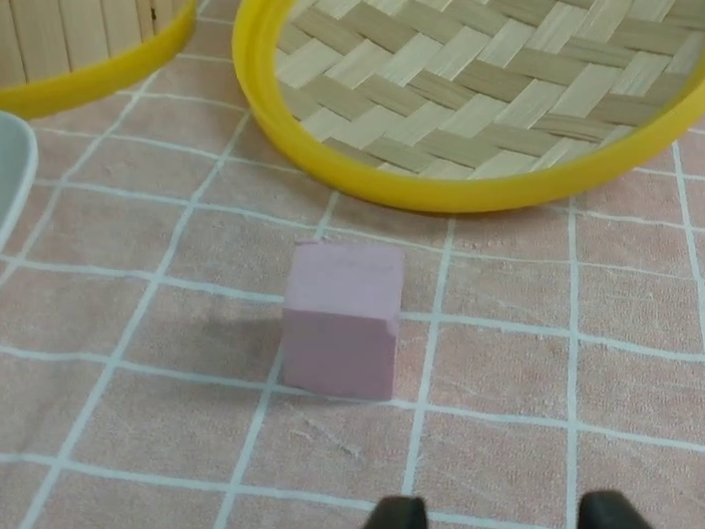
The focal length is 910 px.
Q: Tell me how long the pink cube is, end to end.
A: approx. 4.8 centimeters
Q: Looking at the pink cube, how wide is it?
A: approx. 3.3 centimeters
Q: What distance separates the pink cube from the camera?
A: approx. 26.4 centimeters
